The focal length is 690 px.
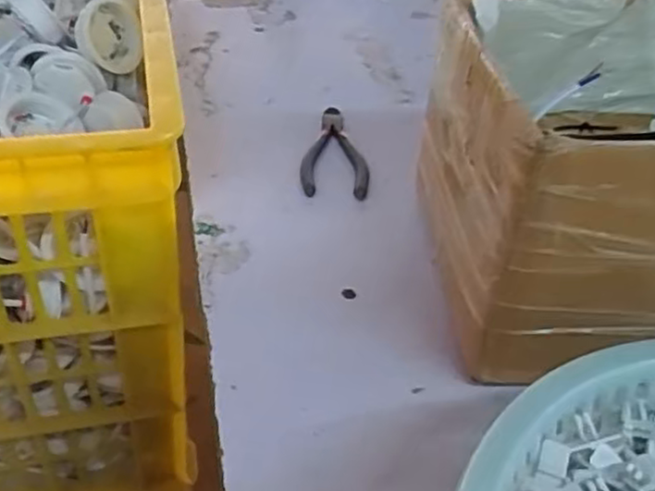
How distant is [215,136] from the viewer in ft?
1.910

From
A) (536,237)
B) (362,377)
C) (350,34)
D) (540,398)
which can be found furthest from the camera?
(350,34)

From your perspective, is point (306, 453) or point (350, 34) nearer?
point (306, 453)

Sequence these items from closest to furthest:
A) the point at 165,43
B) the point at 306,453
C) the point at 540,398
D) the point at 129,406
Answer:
1. the point at 540,398
2. the point at 306,453
3. the point at 165,43
4. the point at 129,406

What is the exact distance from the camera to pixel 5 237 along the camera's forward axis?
0.528 m

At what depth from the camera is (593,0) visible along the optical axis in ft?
1.393

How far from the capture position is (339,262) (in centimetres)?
46.4

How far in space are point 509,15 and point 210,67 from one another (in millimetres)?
348

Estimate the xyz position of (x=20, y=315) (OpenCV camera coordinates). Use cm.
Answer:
(-24.2, 5.6, 53.6)

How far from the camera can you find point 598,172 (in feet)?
0.952

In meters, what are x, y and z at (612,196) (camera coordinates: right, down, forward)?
(0.119, -0.021, 0.298)

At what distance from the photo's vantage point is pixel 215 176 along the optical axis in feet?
1.749

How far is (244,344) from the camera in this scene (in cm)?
39.8

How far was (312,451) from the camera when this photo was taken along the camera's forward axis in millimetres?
350

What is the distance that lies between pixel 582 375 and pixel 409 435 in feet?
0.370

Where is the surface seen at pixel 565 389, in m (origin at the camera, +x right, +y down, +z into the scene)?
(0.089, 0.054, 0.269)

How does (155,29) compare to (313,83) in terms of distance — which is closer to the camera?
(155,29)

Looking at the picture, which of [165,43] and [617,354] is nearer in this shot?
[617,354]

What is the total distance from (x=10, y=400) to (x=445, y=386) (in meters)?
0.420

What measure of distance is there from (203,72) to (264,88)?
69 millimetres

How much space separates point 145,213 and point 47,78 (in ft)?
0.793

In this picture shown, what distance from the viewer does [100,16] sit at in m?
0.662

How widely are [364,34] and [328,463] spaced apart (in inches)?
20.25
